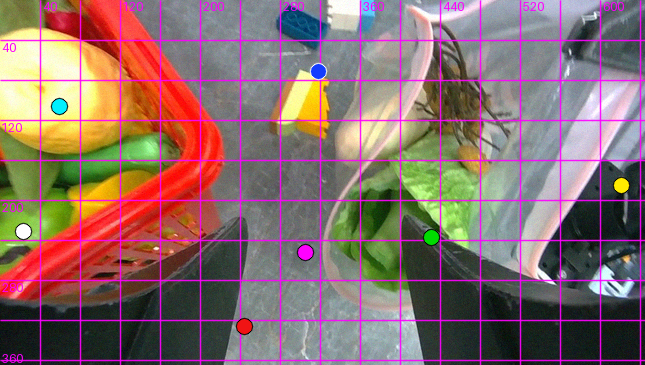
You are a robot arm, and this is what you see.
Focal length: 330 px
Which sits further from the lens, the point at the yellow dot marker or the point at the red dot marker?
The more distant is the point at the yellow dot marker.
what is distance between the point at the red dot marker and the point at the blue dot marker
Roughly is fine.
Somewhere around 33 cm.
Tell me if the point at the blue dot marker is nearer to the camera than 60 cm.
Yes.
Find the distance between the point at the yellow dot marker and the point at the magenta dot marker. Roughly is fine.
Estimated: 42 cm.
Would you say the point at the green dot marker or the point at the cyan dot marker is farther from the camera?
It would be the point at the cyan dot marker.
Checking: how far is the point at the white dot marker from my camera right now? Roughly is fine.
Estimated at 19 cm.
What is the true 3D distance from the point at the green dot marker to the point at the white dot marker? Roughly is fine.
It comes to 23 cm.
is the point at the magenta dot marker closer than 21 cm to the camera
No.
